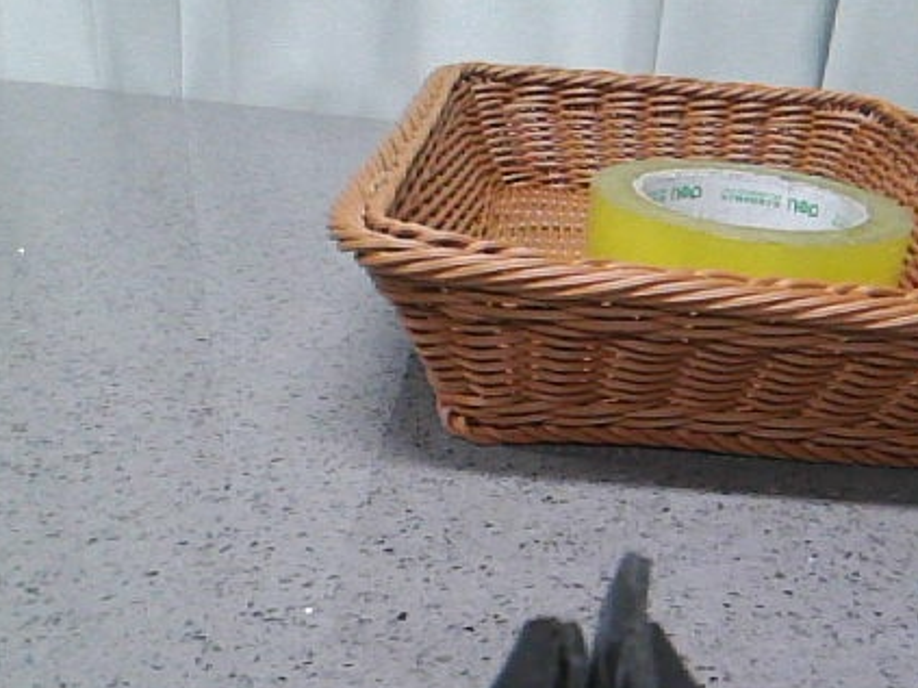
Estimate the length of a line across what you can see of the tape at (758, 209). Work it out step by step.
Physical size ≈ 10.5 cm
Edges: (589, 203), (910, 237)
Size in the image = √((910 - 589)² + (237 - 203)²) = 323 px
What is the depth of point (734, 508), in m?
0.305
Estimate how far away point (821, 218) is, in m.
0.394
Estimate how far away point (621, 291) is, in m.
0.268
